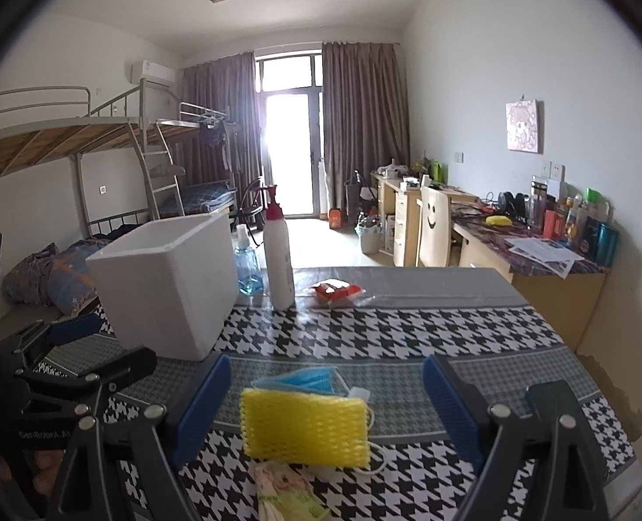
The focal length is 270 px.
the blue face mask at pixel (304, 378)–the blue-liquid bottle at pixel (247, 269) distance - 278 millimetres
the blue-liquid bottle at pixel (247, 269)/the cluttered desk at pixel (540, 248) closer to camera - the blue-liquid bottle
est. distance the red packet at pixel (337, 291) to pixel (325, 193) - 3622 millimetres
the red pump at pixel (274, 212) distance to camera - 394 millimetres
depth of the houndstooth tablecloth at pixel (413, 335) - 356 millimetres
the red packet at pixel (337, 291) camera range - 436 millimetres
